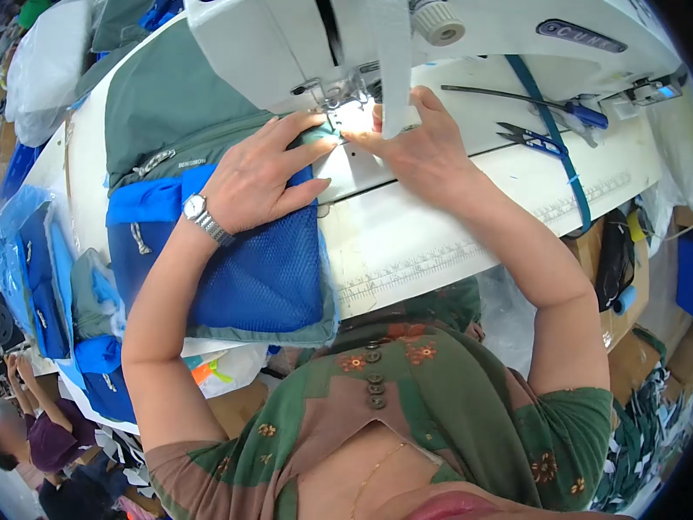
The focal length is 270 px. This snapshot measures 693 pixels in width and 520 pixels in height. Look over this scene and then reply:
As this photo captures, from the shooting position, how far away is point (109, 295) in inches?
11.43

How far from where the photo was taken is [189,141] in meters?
0.259

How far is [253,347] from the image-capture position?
0.537 metres

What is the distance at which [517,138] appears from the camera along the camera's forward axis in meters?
0.237

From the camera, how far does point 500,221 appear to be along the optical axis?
0.217m

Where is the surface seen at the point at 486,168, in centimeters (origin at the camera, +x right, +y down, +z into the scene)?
(15.3, -9.6, 24.8)

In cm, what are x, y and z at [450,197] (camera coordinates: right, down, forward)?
(9.4, -5.5, 22.2)

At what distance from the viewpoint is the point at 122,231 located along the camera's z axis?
0.827 feet

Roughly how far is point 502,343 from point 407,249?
45.6 cm

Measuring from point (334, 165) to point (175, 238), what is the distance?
0.174m

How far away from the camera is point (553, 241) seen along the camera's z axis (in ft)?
0.719

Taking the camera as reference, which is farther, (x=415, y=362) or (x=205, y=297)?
(x=205, y=297)

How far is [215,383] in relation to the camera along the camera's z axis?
605 millimetres

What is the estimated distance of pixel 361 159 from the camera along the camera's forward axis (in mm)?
260

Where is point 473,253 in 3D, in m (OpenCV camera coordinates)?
(0.139, -0.006, 0.268)

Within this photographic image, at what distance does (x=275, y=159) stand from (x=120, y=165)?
0.239 m

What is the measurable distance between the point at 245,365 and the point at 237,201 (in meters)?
0.467

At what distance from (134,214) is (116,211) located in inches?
1.47

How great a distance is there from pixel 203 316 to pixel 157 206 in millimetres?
141

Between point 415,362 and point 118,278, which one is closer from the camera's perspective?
point 415,362
